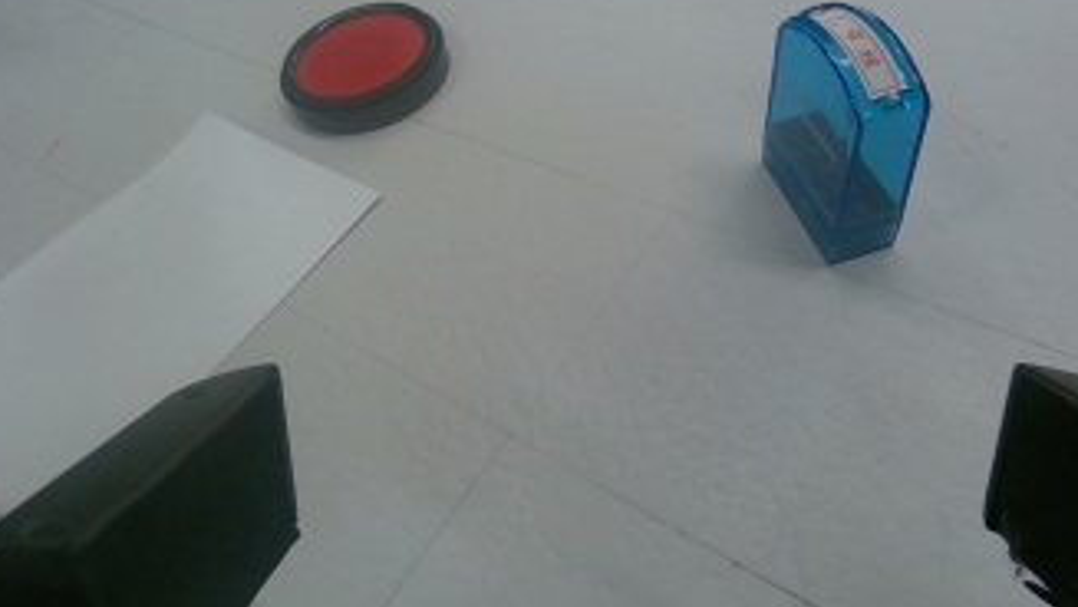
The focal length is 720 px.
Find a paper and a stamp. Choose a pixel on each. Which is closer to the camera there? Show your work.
Paper: at (123, 298), depth ≈ 25.3 cm
Stamp: at (845, 133), depth ≈ 17.9 cm
Comparison: 17.9 < 25.3
Closer: stamp
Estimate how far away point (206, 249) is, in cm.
26.0
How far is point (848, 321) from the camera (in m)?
0.202
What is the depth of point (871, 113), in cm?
17.1
